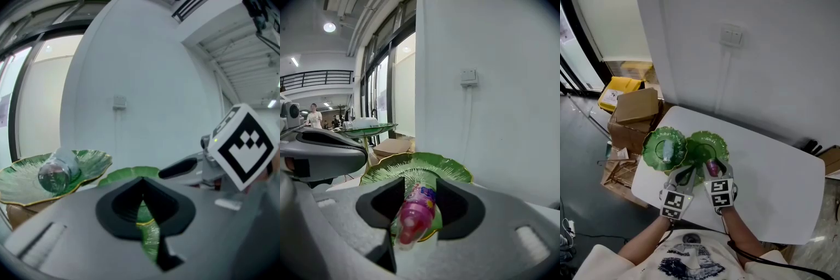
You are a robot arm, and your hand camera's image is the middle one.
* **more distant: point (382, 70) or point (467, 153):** point (382, 70)
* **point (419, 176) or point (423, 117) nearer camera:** point (419, 176)
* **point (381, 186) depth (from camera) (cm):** 8
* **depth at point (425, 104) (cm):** 52
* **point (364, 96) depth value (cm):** 250
